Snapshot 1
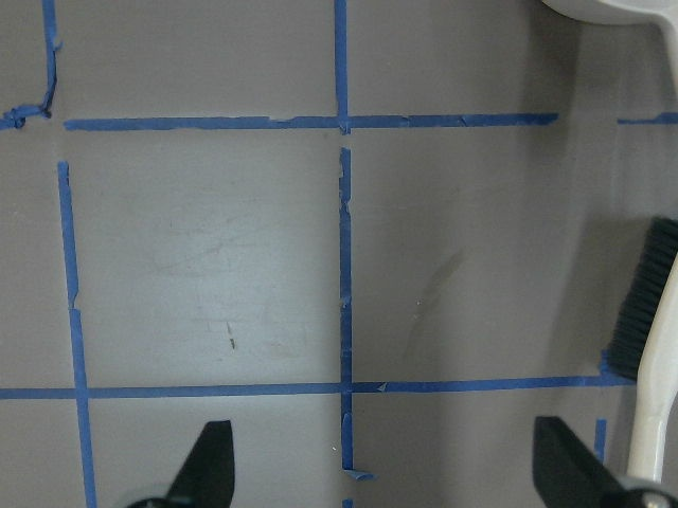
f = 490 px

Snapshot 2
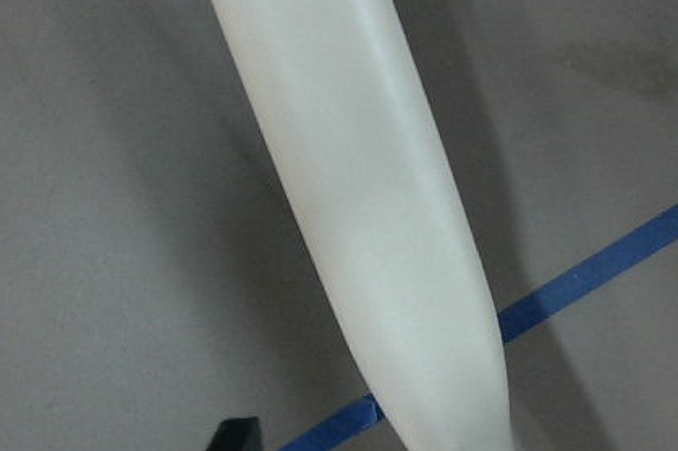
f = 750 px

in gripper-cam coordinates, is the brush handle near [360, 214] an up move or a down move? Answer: Up
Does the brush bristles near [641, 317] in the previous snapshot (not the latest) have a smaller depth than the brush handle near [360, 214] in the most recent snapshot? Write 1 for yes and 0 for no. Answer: 0
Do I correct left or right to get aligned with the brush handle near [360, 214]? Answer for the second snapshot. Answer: Left
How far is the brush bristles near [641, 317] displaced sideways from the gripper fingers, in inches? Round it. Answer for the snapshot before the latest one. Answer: Right by 10 in
